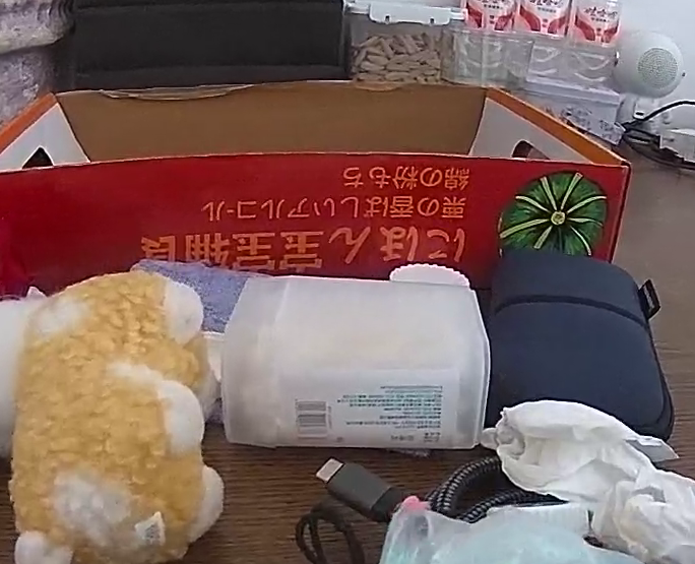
Input: What's the depth of the spot at (376, 410) in this frame, in centimetres? Round it.
Output: 24 cm.
Input: Where along the depth axis is the spot at (77, 227), counting from the camera, in centimetres? Round it.
Output: 34 cm.
Input: delta depth the red cardboard box at (291, 209) vs the navy pouch at (574, 343), in centimetres? Round it.
Output: 8 cm.
Input: How far does the spot at (44, 349) lie from the point of view of this shot, in centimetres? Round it.
Output: 21 cm.
Input: What's the depth of the yellow-and-white plush toy at (98, 415) in this frame, in centimetres? Round it.
Output: 18 cm.
Input: Compute the depth of the spot at (306, 301) in camera coordinates. Measure in centimetres. Round it.
Output: 26 cm.
Input: Which is at a greater distance from the camera, the spot at (677, 480) or the spot at (376, 321)?
Output: The spot at (376, 321).
